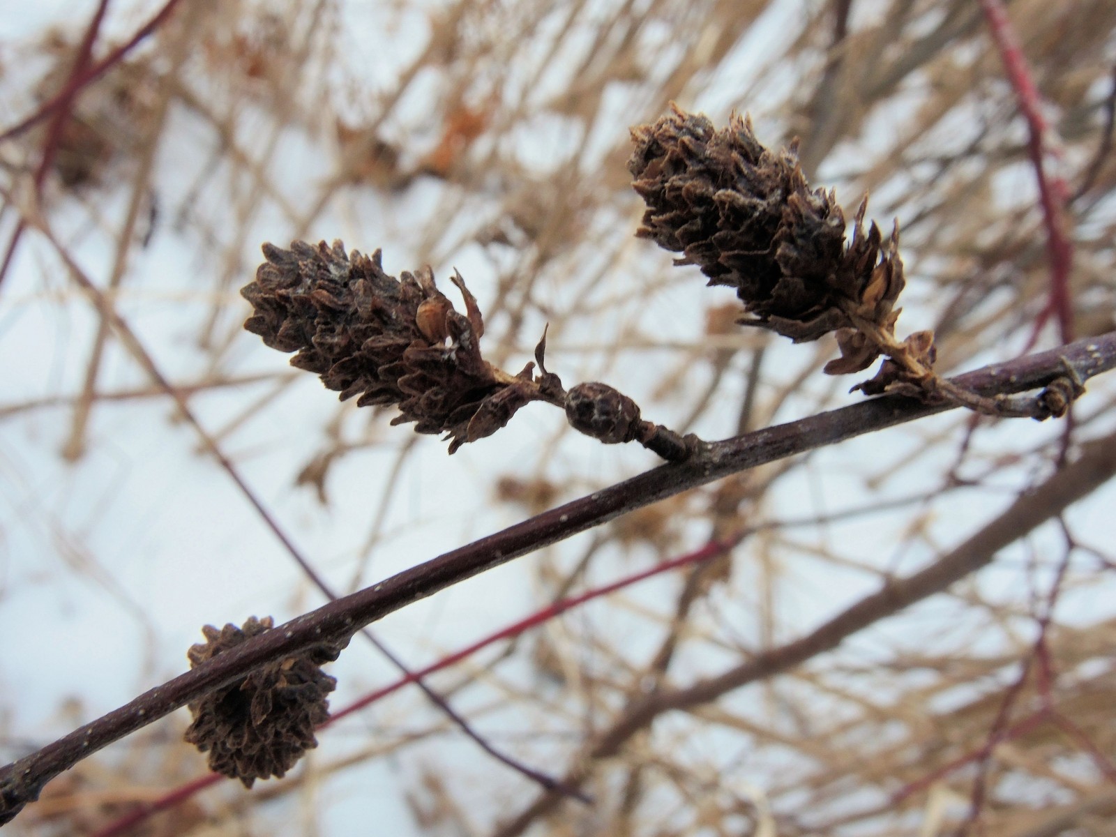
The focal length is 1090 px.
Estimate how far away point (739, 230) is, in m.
0.082
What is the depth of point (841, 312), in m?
0.087
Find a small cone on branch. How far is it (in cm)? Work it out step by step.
Location: (386, 340)
Endpoints: (257, 273), (558, 402)
Span in the image = sqrt((558 - 257)**2 + (402 - 273)**2) = 327 px
Real span ~ 2.5 cm
Depth = focal length * real span / span in the image = 1090 * 2.5 / 327 = 8.3 cm
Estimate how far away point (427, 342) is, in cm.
8.3
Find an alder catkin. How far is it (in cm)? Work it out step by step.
Location: (764, 232)
Endpoints: (633, 130), (890, 330)
Span in the image = sqrt((890 - 633)**2 + (330 - 130)**2) = 326 px
Real span ~ 2.5 cm
Depth = focal length * real span / span in the image = 1090 * 2.5 / 326 = 8.4 cm
